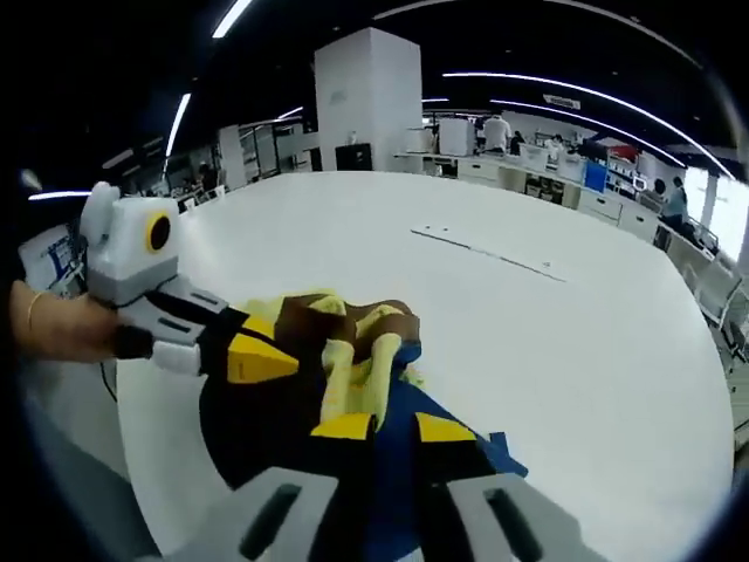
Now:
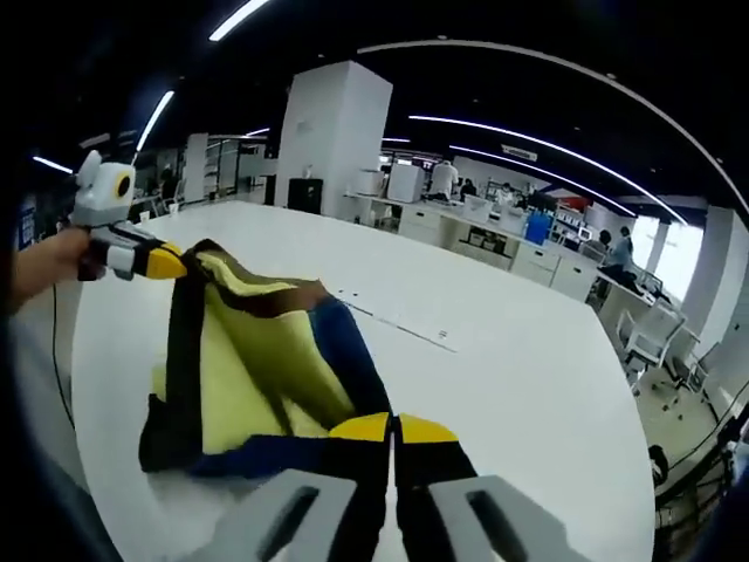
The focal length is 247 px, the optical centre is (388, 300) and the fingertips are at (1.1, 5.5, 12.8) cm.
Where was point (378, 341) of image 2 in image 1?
[482, 272]
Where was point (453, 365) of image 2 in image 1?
[561, 293]
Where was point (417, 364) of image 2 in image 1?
[531, 293]
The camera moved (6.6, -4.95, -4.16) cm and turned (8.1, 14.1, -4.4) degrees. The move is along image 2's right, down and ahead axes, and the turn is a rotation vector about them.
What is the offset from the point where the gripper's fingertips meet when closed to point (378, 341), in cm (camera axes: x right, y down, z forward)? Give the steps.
Same point in image 1: (482, 272)
Lens distortion: too large to triangulate
Depth ~ 39.3 cm
Right of the camera = (x - centre x) * depth / focal length = (378 - 388) * 39.3 / 247 = -1.6 cm
Down from the camera = (y - centre y) * depth / focal length = (341 - 300) * 39.3 / 247 = 6.5 cm
Offset = (right, down, depth) - fingertips = (-1.6, 6.5, 39.3) - (1.1, 5.5, 12.8) = (-2.7, 1.0, 26.5) cm
Between the fingers? no
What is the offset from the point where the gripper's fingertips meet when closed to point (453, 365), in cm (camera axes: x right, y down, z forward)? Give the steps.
Same point in image 1: (561, 293)
Lens distortion: too large to triangulate
Depth ~ 36.6 cm
Right of the camera ~ 10.2 cm
Down from the camera ~ 10.2 cm
Offset = (right, down, depth) - fingertips = (10.2, 10.2, 36.6) - (1.1, 5.5, 12.8) = (9.1, 4.7, 23.8) cm
Between the fingers? no
